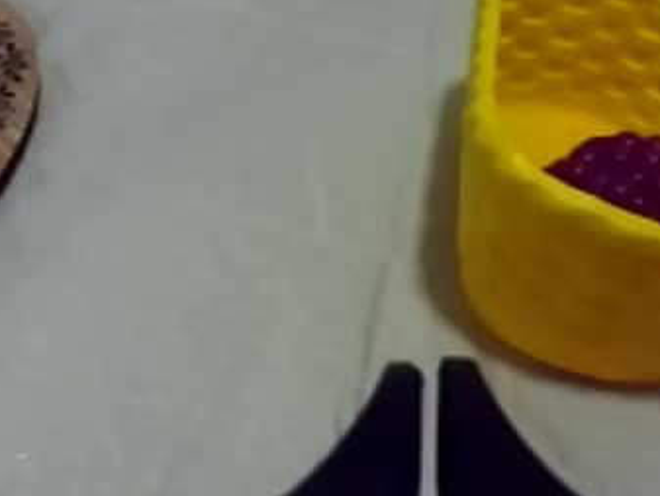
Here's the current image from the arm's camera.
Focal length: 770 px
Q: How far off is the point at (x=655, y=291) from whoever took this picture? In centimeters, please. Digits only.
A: 25.3
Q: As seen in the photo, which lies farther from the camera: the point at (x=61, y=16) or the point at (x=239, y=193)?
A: point at (x=61, y=16)
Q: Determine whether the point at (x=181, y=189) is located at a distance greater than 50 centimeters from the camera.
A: nope
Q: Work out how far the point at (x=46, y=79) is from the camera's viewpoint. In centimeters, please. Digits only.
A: 39.7
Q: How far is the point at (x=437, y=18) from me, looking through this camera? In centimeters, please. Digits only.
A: 49.2
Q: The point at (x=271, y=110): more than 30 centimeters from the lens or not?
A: yep
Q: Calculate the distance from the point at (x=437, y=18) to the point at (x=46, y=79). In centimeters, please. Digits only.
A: 25.8
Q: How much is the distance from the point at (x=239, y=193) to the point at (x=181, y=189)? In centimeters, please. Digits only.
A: 2.9
